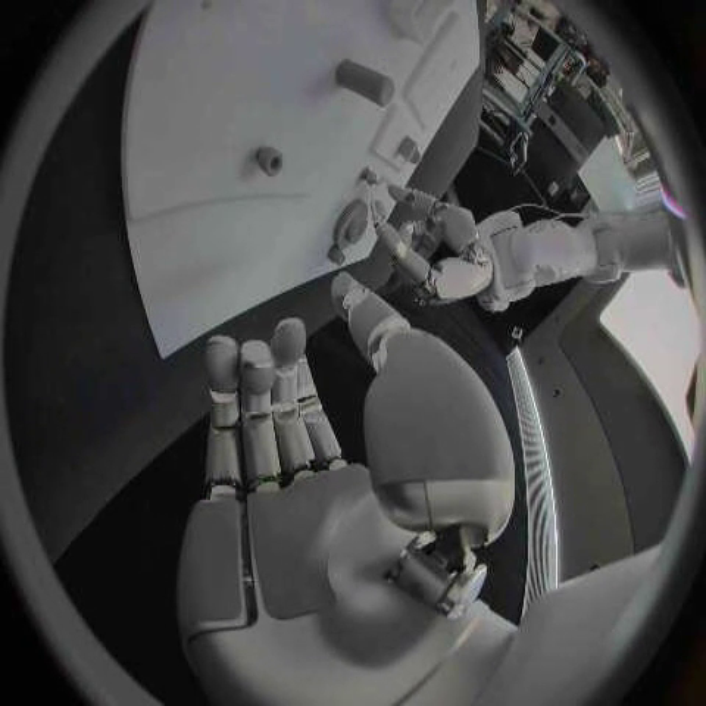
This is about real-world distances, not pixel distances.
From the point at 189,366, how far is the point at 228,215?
5.83 inches

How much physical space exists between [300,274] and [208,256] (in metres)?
0.135

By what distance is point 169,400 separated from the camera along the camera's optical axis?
0.568 feet

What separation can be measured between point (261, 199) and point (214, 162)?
4.9 centimetres

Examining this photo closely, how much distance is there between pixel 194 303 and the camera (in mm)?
131

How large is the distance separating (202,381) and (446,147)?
22.83 inches

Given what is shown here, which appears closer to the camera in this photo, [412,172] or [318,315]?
[412,172]

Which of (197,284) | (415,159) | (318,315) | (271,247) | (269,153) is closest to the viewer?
(269,153)

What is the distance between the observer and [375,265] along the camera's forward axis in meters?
0.507

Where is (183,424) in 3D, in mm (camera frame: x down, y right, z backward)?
(81, -231, -216)

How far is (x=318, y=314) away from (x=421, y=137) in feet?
1.041

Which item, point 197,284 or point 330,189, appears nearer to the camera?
point 197,284

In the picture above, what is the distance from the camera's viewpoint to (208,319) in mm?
156

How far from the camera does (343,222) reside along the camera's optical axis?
22.2cm

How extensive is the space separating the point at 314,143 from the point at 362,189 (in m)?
0.117

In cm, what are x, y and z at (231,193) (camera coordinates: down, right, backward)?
(-7.8, -7.1, -9.5)

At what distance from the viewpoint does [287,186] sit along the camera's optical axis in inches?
5.11

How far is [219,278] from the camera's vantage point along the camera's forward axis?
0.138 m

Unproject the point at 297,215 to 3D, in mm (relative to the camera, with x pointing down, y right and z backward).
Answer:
(-103, -46, -166)

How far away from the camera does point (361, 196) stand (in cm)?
22.7

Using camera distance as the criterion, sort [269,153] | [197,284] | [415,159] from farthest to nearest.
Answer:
[415,159], [197,284], [269,153]

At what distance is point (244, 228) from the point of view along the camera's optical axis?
12.7cm

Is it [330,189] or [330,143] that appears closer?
[330,143]
